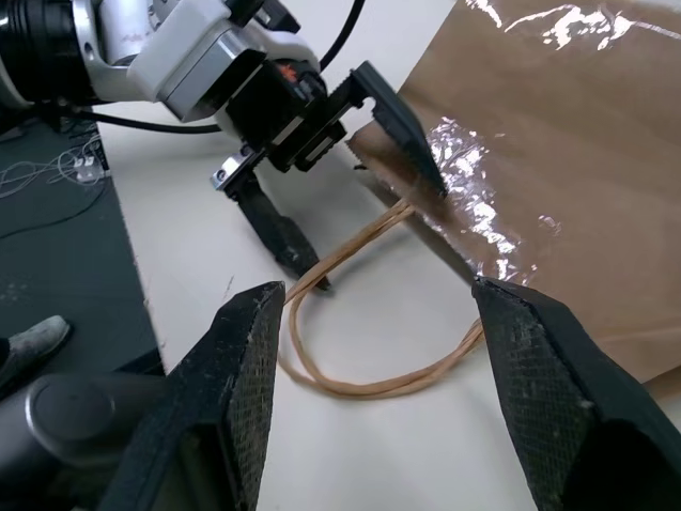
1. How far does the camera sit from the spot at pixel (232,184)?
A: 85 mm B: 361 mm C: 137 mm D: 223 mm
D
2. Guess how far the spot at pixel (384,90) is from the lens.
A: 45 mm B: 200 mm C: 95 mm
B
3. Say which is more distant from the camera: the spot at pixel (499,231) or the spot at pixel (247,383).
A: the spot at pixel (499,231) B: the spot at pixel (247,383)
A
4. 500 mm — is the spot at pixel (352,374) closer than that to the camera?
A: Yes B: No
A
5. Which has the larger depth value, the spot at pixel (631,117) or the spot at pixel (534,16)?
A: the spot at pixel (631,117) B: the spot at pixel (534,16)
B
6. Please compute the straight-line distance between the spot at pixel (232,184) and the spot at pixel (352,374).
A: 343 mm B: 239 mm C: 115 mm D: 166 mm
C
